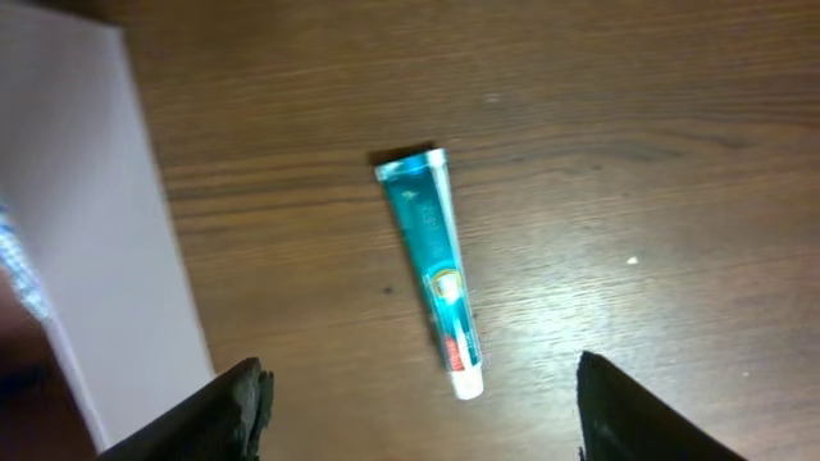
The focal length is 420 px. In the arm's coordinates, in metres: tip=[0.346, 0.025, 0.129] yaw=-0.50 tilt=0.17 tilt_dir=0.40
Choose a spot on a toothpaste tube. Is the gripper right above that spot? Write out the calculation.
Toothpaste tube: at (414, 178)
Where the gripper would land: (381, 218)
Offset right in the image ≈ 0.016 m
Offset up in the image ≈ 0.023 m
Image right, in the arm's axes = (cos(yaw), sin(yaw)) = (cos(-0.50), sin(-0.50)) = (0.878, -0.479)
Image up, in the arm's axes = (-sin(yaw), cos(yaw)) = (0.479, 0.878)
Move = offset right × image right + offset up × image up = 0.016 × (0.878, -0.479) + 0.023 × (0.479, 0.878) = (0.025, 0.013) m
Goal = tip + move = (0.346, 0.025) + (0.025, 0.013) = (0.371, 0.038) m
Length of the move = √(0.025² + 0.013²) = 0.028 m
Lined up (within 0.02 m)? 0.028 ≥ 0.02, so no
